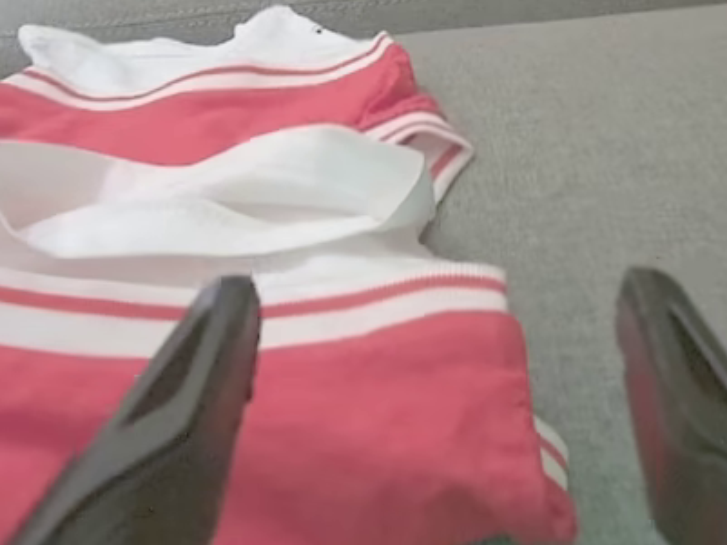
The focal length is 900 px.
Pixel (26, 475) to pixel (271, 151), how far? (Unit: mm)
I'd say 92 millimetres.
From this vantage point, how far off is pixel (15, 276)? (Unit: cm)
21.2 centimetres from the camera.
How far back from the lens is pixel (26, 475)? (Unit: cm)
That's 17.9 centimetres.
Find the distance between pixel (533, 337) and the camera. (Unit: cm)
Pixel (533, 337) sits about 21.1 centimetres away.
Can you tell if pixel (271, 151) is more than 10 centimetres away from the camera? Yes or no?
yes
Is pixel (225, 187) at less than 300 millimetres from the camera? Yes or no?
yes
